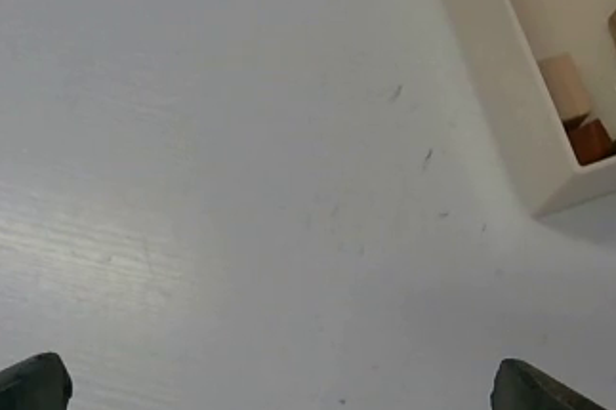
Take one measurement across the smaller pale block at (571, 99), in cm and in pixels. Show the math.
Actual span ≈ 3.3 cm
Endpoints: (553, 57), (582, 123)
Apparent span = √((582 - 553)² + (123 - 57)²) = 72 px
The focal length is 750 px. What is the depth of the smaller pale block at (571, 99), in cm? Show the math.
Depth = focal length · actual span / apparent span = 750 · 3.3 / 72 = 34.4 cm
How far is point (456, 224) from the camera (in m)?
0.356
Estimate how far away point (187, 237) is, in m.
0.359
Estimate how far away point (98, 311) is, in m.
0.353
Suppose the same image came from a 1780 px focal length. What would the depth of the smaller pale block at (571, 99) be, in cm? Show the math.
Depth = focal length · actual span / apparent span = 1780 · 3.3 / 72 = 81.6 cm
